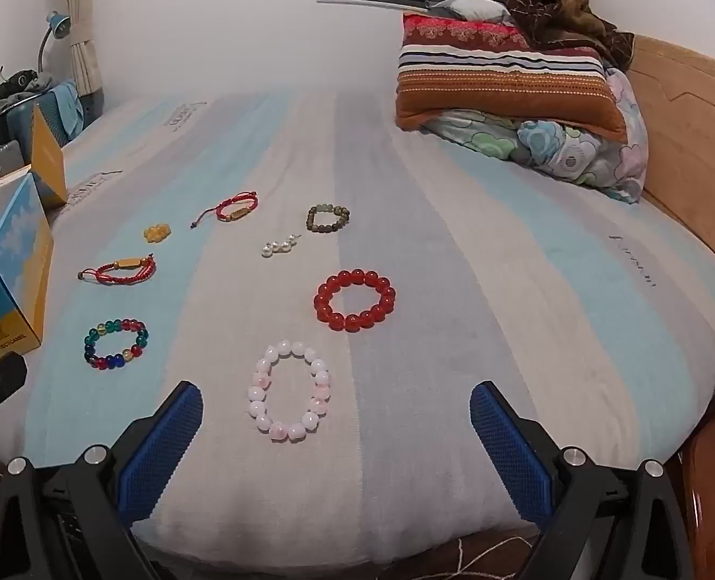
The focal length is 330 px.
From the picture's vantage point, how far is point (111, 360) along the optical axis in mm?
218

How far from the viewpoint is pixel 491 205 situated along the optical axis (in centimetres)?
51.1

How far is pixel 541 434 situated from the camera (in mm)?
75

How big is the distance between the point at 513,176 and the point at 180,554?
84.0 centimetres

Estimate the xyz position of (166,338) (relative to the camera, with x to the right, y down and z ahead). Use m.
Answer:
(-0.162, 0.041, 0.246)

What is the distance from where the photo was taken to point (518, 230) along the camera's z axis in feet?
1.470

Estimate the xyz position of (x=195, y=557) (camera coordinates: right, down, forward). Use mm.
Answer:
(-99, 169, 138)

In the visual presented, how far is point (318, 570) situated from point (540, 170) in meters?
0.945

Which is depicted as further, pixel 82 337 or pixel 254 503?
pixel 82 337

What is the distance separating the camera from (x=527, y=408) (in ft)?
0.745

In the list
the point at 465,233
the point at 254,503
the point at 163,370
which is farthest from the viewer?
the point at 465,233

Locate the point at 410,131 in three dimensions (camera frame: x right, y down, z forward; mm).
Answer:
(157, -456, 872)

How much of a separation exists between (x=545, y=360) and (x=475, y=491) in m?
0.143

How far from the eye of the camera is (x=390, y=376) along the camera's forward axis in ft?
0.800

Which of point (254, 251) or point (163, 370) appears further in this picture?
point (254, 251)

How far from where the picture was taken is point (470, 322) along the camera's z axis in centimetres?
29.4

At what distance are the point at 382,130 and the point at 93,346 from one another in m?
0.854

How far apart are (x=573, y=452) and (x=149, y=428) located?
0.112 metres

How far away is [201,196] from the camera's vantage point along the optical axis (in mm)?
446

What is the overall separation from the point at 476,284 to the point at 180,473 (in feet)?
1.049

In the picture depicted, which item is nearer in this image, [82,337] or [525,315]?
[82,337]

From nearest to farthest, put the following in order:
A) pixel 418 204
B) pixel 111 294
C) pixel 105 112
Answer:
pixel 111 294 < pixel 418 204 < pixel 105 112

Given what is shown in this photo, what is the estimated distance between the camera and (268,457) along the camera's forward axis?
18.8cm
